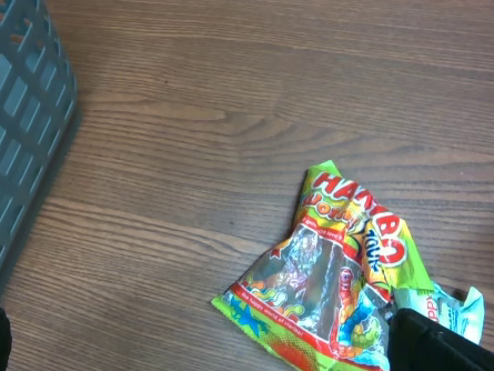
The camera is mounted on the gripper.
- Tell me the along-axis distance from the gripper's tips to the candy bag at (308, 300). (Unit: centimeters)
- approximately 14 cm
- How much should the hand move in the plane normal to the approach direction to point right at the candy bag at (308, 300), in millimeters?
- right: 84 mm and down: 111 mm
